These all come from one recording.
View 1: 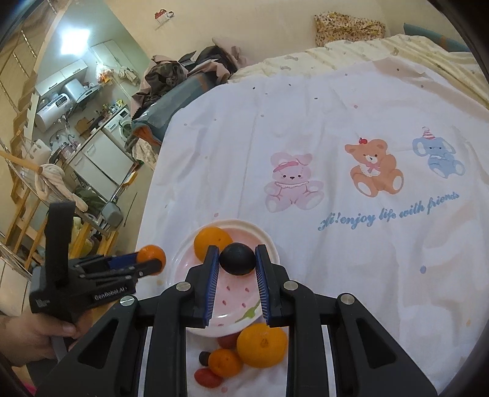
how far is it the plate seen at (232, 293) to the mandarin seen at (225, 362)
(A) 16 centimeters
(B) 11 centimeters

(B)

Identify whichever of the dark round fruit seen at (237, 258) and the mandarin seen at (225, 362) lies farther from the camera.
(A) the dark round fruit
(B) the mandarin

(B)

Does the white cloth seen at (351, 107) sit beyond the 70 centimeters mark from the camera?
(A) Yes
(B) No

(B)

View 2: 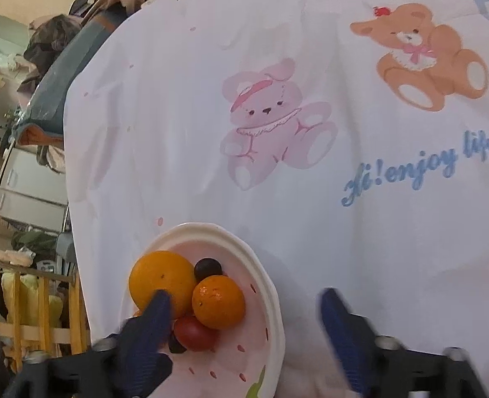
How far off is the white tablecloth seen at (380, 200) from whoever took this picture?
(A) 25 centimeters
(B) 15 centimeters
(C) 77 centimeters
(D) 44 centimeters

(B)

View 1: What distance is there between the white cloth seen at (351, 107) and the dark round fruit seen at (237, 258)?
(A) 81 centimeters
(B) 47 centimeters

(B)

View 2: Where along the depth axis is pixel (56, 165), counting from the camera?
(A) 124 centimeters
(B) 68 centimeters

(B)

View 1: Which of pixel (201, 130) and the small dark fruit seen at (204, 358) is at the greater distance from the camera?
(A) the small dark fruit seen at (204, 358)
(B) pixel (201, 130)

(B)

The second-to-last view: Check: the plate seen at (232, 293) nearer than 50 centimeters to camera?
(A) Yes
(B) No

(A)

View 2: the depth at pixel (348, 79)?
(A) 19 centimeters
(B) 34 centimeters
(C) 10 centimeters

(A)

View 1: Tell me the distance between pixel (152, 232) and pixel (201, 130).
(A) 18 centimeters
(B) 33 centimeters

(B)

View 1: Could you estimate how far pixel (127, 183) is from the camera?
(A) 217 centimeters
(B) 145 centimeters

(A)

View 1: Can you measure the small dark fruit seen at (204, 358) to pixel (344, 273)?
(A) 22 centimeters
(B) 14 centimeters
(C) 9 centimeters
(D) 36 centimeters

(A)

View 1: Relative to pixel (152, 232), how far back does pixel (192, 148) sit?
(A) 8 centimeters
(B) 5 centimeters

(A)

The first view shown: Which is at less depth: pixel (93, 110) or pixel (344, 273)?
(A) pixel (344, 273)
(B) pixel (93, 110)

(A)

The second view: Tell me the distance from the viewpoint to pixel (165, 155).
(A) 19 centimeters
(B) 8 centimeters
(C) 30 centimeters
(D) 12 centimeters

(C)

